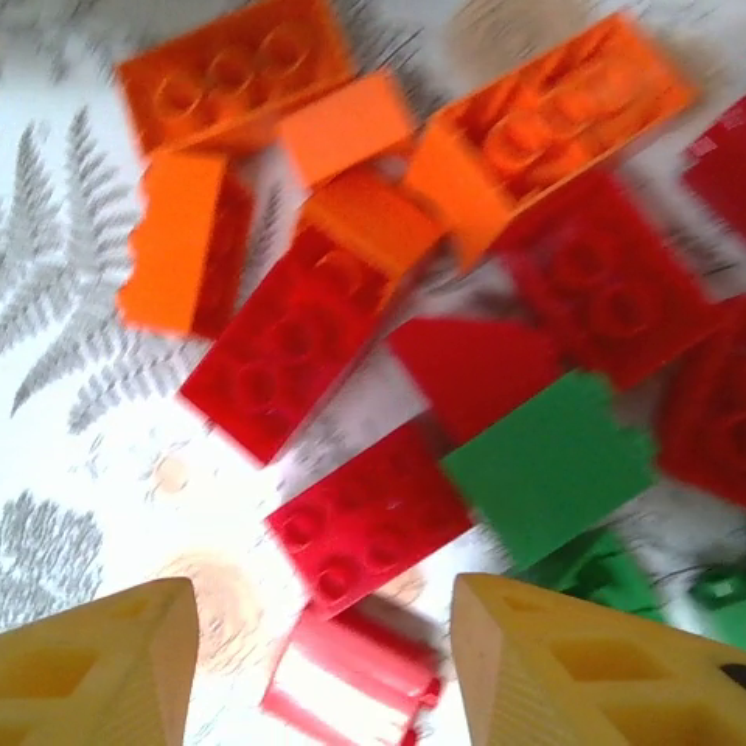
Q: If every pixel's x is replaced by the image width minus x, which side of the orange brick at (361, 123) does the green brick at (557, 465) land on, left or right?
A: Left.
Q: Could the gripper sweep through the whole left half of the photo and hit the green brick at (557, 465)?
A: No.
